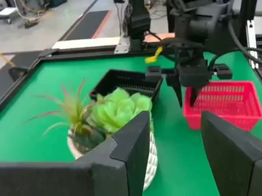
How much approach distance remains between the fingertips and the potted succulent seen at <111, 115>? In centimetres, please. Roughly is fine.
16
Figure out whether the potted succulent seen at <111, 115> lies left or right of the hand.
left
